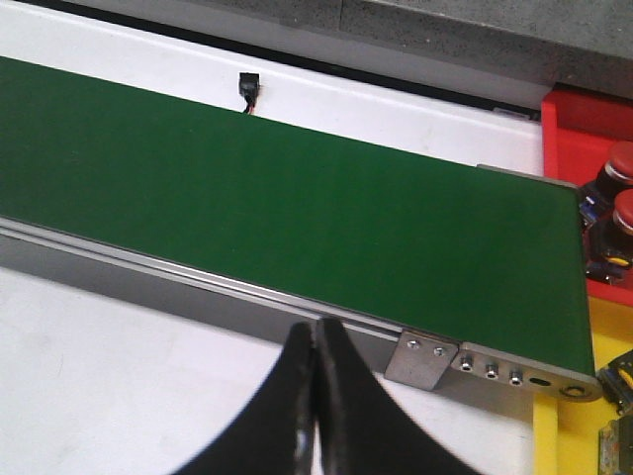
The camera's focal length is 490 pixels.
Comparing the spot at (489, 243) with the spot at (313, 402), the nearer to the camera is the spot at (313, 402).
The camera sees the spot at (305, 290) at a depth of 29.5 cm.
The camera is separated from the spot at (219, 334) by 34.9 cm.
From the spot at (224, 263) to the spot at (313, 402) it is 22.2 cm.
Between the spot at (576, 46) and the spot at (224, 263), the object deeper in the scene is the spot at (576, 46).
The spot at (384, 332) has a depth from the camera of 29.4 cm.
